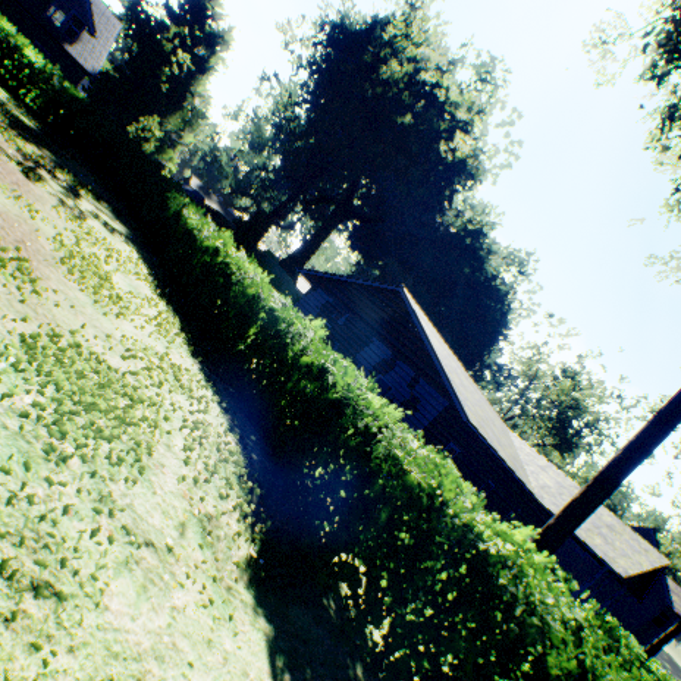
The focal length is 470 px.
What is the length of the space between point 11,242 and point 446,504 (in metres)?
8.25

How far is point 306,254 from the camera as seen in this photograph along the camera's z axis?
5683cm

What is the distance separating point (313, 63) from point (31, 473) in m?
54.6

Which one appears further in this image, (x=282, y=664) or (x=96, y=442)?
(x=282, y=664)

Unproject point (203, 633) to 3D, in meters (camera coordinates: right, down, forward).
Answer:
(-1.52, 3.25, 4.80)

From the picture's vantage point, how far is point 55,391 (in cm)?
511

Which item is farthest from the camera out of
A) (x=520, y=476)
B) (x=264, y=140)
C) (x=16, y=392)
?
(x=264, y=140)

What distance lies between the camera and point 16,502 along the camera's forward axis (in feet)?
12.1

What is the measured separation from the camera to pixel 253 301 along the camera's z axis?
1273 cm

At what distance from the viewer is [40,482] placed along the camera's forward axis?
4.00 metres

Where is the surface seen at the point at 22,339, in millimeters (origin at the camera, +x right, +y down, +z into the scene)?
(-3741, -5, 5244)

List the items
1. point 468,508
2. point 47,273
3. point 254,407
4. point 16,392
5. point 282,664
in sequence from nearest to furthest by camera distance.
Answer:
point 16,392 < point 282,664 < point 468,508 < point 47,273 < point 254,407

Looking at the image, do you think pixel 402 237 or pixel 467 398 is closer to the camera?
pixel 467 398

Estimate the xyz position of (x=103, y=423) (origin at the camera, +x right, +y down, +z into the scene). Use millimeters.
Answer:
(-2886, 1011, 5407)

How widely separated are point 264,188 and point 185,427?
7687cm

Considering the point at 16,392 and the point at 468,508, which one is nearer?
the point at 16,392

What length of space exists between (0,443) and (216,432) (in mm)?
4086

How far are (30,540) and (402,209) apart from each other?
159ft

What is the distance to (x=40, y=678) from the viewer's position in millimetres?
3212

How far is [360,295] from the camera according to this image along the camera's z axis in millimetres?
21704

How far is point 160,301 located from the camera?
478 inches

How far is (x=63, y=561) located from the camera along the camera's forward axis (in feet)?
12.3

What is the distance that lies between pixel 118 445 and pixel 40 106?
85.0 feet
